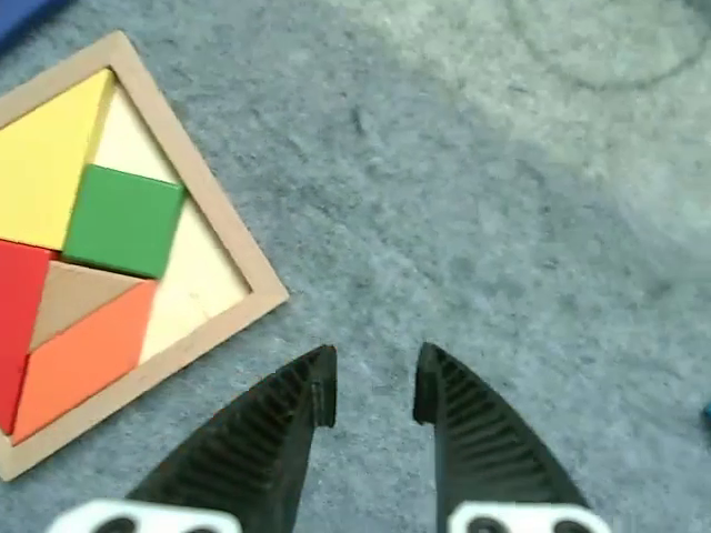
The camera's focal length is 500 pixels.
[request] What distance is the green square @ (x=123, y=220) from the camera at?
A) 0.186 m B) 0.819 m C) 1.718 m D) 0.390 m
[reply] A
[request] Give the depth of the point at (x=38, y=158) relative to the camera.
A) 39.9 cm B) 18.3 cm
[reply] B
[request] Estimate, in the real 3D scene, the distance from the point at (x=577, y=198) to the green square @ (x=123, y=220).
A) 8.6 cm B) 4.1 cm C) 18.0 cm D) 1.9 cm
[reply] C
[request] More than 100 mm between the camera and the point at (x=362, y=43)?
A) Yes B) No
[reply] A
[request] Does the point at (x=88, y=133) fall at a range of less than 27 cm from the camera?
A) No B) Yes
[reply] B
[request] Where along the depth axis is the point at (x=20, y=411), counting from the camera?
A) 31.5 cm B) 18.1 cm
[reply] B
